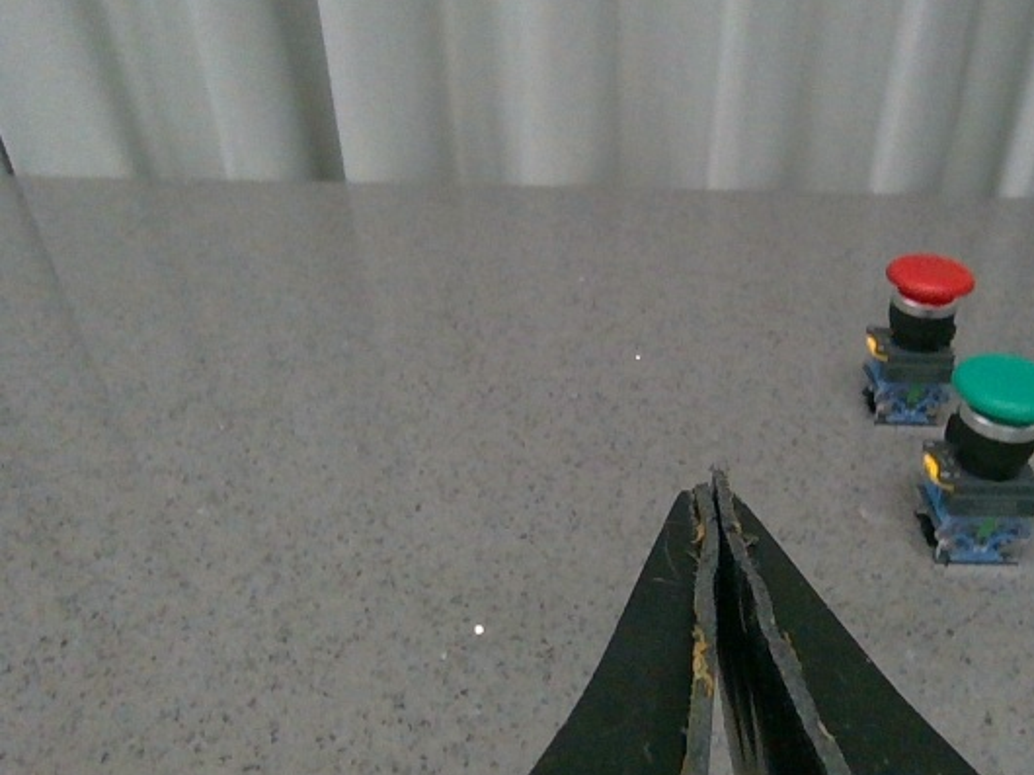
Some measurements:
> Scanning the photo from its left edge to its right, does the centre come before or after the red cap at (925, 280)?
before
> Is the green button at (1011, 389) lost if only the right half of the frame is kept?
no
